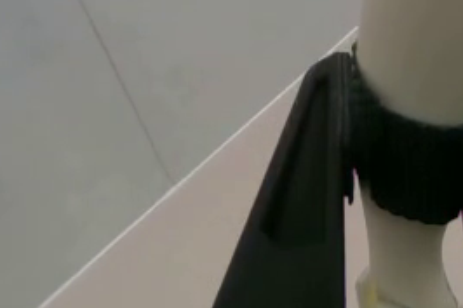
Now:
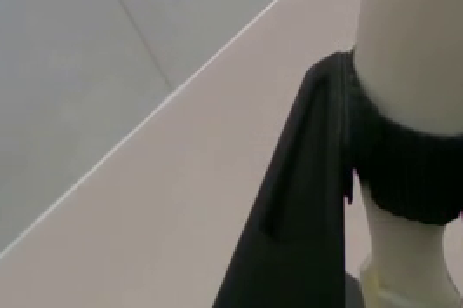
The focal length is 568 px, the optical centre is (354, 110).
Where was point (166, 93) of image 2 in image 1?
[166, 186]
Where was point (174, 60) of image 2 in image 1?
[177, 155]
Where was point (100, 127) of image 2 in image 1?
[102, 219]
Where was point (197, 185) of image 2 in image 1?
[192, 277]
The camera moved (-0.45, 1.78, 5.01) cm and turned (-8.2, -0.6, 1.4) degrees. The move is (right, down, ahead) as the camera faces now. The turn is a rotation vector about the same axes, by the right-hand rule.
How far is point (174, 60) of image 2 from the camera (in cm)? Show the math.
In image 1: (177, 155)
Lens distortion: small
Corrected for the turn = (177, 155) rotated by (8.2, 0.6, -1.4) degrees = (184, 78)
Shift in y = 78 − 60 = 18 px
Pixels from centre = 78 − 110 = -32 px
Depth = (focal length × move down − pixels from centre × move ahead) ÷ shift = (568 × 1.78 − (-32) × 5.01) ÷ 18 = (1011.04 − (-160.32)) ÷ 18 = 1171.36 ÷ 18 = 65.1 cm
